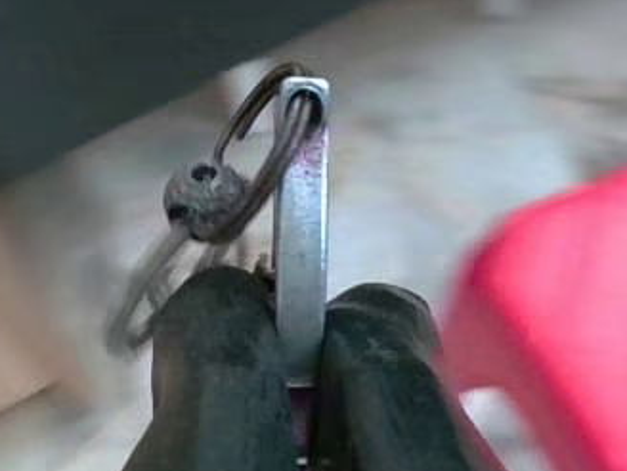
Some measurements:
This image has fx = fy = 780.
Depth reading at point (549,341)?
A) 41.5 centimeters B) 22.3 centimeters C) 77.2 centimeters D) 12.0 centimeters
Answer: A
i need the depth for point (385,336)
A) 8.0 centimeters B) 13.0 centimeters
Answer: A
Given 20 centimeters, is point (234,358) nearer the camera than that?
A) No B) Yes
Answer: B
Which sits in front relative to the camera, point (157,66) or point (406,370)?
A) point (406,370) B) point (157,66)
Answer: A
How far into the scene is point (555,148), counting from the camera?
A) 71.6 centimeters B) 105.0 centimeters C) 154.0 centimeters D) 225.9 centimeters
Answer: B
Give the depth of point (169,339) relative to the camera.
A) 8.1 centimeters B) 15.7 centimeters
Answer: A
